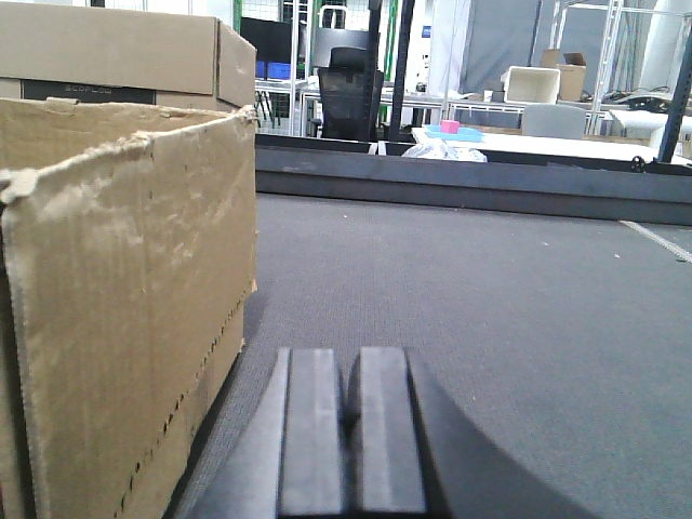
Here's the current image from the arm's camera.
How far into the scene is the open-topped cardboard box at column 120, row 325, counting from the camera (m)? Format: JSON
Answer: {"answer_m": 0.204}
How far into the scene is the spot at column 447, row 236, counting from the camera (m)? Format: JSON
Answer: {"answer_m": 0.827}
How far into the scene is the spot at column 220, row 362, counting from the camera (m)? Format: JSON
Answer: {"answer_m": 0.381}
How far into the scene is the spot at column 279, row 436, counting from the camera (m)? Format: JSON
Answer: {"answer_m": 0.084}
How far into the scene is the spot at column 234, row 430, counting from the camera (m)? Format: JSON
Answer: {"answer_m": 0.373}
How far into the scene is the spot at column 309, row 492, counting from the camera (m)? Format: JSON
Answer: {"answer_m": 0.072}
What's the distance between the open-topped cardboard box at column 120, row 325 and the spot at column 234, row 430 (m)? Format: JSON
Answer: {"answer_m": 0.196}
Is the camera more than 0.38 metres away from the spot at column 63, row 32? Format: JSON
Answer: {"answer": true}
